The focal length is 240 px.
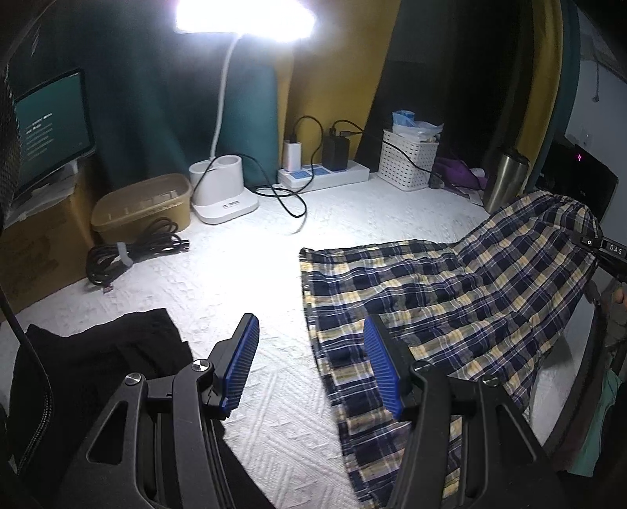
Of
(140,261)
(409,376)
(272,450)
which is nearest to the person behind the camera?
(409,376)

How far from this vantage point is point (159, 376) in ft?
0.496

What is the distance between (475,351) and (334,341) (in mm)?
153

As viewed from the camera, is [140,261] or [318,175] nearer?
[140,261]

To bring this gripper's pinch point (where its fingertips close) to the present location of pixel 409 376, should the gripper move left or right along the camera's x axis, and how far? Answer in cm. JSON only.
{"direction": "right", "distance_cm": 3.5}

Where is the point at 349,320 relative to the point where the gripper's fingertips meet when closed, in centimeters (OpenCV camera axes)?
(3.6, 2.3, 8.8)

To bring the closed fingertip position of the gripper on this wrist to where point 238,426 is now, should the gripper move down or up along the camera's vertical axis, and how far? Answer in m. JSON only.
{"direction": "down", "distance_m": 0.097}

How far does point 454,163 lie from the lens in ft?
1.637

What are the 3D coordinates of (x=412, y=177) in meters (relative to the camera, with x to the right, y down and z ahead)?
(0.216, -0.174, 0.463)

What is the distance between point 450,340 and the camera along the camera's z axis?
207 mm

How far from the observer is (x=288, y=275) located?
27.9cm

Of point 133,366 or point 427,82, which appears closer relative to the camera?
point 133,366

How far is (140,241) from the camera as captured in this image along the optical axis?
262 mm

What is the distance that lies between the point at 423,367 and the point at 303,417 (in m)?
0.132

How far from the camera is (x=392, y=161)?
0.474m

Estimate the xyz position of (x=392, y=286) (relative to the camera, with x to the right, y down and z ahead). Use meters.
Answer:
(0.086, 0.029, 0.246)

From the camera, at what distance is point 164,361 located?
0.536 ft

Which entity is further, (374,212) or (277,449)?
(374,212)

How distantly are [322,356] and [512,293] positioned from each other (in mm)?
262

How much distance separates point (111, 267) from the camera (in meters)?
0.239

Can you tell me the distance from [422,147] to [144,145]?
515 millimetres

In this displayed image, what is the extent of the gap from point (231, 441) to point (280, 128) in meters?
0.429

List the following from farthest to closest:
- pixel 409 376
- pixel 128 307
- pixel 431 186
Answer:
pixel 431 186
pixel 128 307
pixel 409 376

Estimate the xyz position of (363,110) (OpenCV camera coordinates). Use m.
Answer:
(0.106, -0.306, 0.419)

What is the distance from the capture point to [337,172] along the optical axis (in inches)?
18.14

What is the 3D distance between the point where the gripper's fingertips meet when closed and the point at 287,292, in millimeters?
132

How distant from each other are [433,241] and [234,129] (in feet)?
1.199
